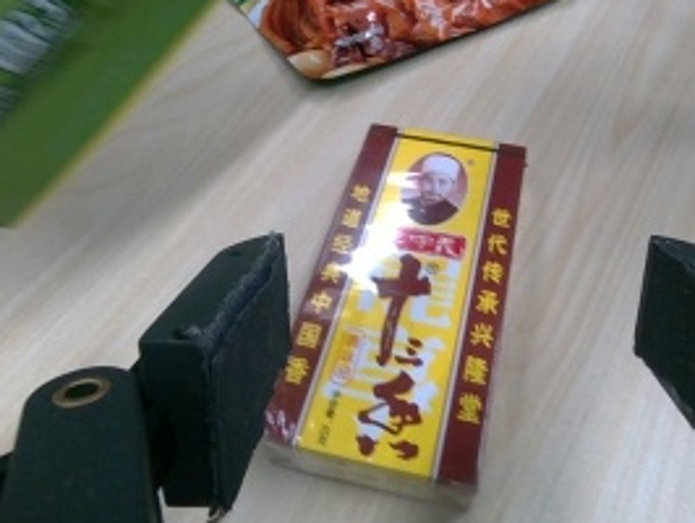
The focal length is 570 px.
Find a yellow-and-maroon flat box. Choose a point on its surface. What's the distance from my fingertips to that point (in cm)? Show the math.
Where the fingertips would meet: at (464, 276), depth ~ 11.4 cm
Yellow-and-maroon flat box: at (406, 317), depth ~ 16.4 cm
Ahead = object depth - fingertip depth = 16.4 - 11.4 = 5.0 cm
Right of the fingertips ~ -1.2 cm
Down from the fingertips ~ 1.5 cm
Distance = sqrt(ahead**2 + right**2 + down**2) = sqrt(5.0**2 + (-1.2)**2 + 1.5**2) = 5.4 cm
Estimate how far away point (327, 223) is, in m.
0.214
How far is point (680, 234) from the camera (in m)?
0.214
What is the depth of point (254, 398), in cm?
8.5
